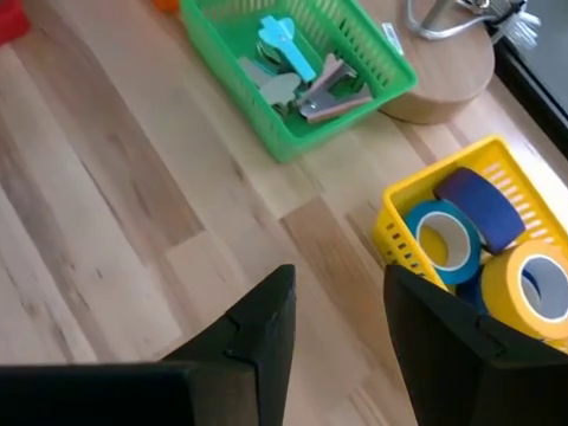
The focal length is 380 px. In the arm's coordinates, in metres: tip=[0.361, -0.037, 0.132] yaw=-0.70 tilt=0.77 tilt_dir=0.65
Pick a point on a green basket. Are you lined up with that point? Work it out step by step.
Green basket: at (337, 30)
Where the gripper would land if lowered vertically: (279, 327)
Offset right in the image ≈ 0.032 m
Offset up in the image ≈ 0.219 m
Image right, in the arm's axes = (cos(yaw), sin(yaw)) = (cos(-0.70), sin(-0.70)) = (0.765, -0.644)
Image up, in the arm's axes = (-sin(yaw), cos(yaw)) = (0.644, 0.765)
Move = offset right * image right + offset up * image up = 0.032 * (0.765, -0.644) + 0.219 * (0.644, 0.765) = (0.166, 0.147) m
Goal = tip + move = (0.361, -0.037) + (0.166, 0.147) = (0.527, 0.110) m
Length of the move = sqrt(0.166^2 + 0.147^2) = 0.222 m
Lined up (within 0.02 m)? 0.222 >= 0.02, so no
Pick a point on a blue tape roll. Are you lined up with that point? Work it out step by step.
Blue tape roll: at (465, 189)
Where the gripper would land if lowered vertically: (279, 327)
Offset right in the image ≈ 0.112 m
Offset up in the image ≈ 0.084 m
Image right, in the arm's axes = (cos(yaw), sin(yaw)) = (cos(-0.70), sin(-0.70)) = (0.765, -0.644)
Image up, in the arm's axes = (-sin(yaw), cos(yaw)) = (0.644, 0.765)
Move = offset right * image right + offset up * image up = 0.112 * (0.765, -0.644) + 0.084 * (0.644, 0.765) = (0.140, -0.008) m
Goal = tip + move = (0.361, -0.037) + (0.140, -0.008) = (0.501, -0.045) m
Length of the move = sqrt(0.140^2 + (-0.008)^2) = 0.140 m
Lined up (within 0.02 m)? 0.140 >= 0.02, so no
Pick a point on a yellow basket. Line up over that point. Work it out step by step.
Yellow basket: at (484, 157)
Where the gripper would land if lowered vertically: (279, 327)
Offset right in the image ≈ 0.140 m
Offset up in the image ≈ 0.118 m
Image right, in the arm's axes = (cos(yaw), sin(yaw)) = (cos(-0.70), sin(-0.70)) = (0.765, -0.644)
Image up, in the arm's axes = (-sin(yaw), cos(yaw)) = (0.644, 0.765)
Move = offset right * image right + offset up * image up = 0.140 * (0.765, -0.644) + 0.118 * (0.644, 0.765) = (0.183, 0.000) m
Goal = tip + move = (0.361, -0.037) + (0.183, 0.000) = (0.544, -0.037) m
Length of the move = sqrt(0.183^2 + 0.000^2) = 0.183 m
Already lined up (within 0.02 m)? 0.183 >= 0.02, so no
